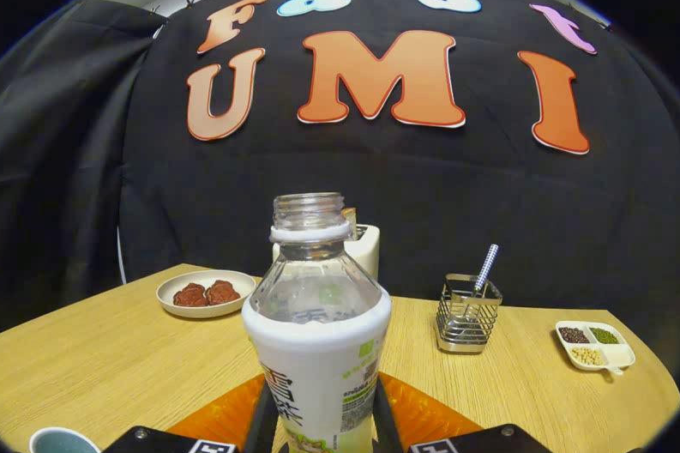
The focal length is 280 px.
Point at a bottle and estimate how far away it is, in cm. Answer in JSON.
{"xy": [316, 308], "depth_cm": 8.9}
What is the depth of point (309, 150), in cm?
53.0
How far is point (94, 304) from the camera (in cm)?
42.4
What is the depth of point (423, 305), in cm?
45.4
